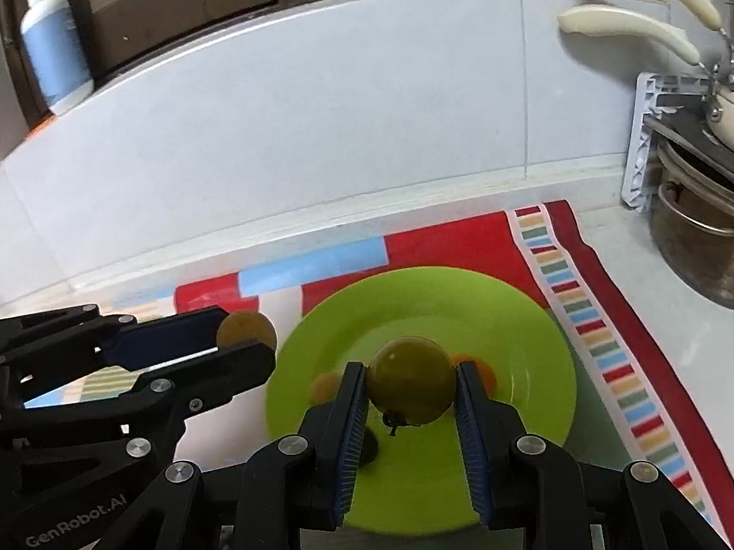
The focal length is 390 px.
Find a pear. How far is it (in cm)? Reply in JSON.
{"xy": [246, 328], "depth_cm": 14.7}
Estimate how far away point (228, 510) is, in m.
0.060
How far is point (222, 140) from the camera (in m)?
0.309
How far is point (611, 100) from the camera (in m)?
0.340
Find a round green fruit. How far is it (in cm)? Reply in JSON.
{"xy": [413, 388], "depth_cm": 10.6}
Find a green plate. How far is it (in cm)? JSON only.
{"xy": [517, 315], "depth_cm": 29.0}
